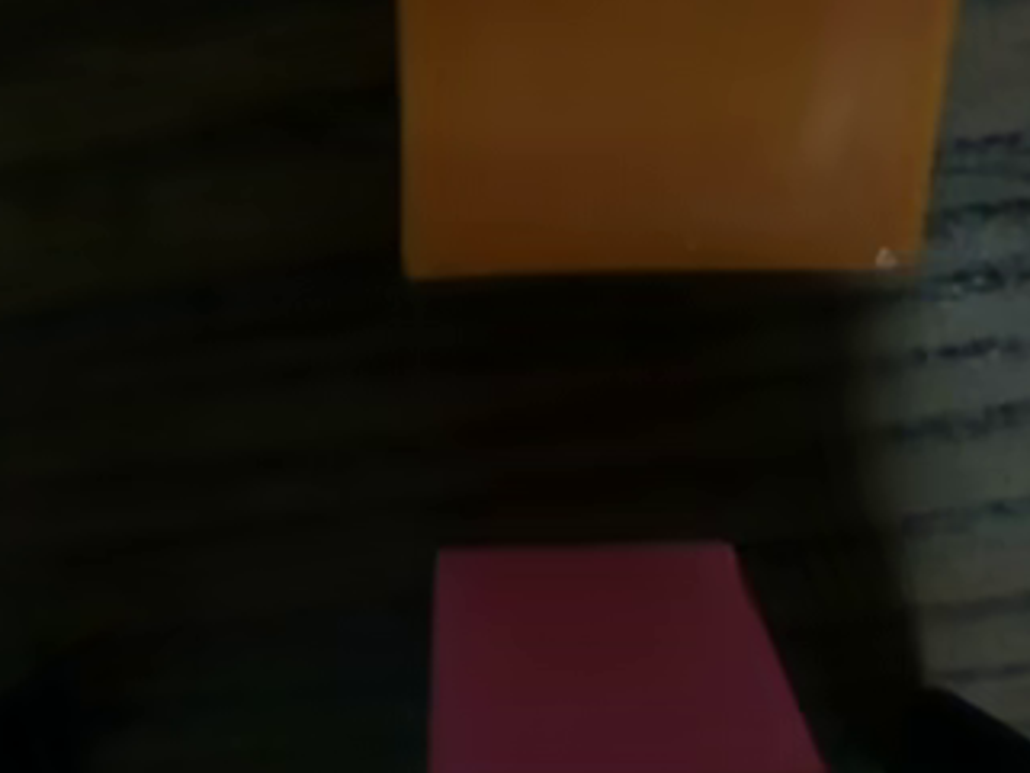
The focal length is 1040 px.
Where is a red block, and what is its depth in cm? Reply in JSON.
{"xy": [624, 761], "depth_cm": 6.4}
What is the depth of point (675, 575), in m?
0.084
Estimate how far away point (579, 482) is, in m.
0.086
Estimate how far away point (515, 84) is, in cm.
4.6
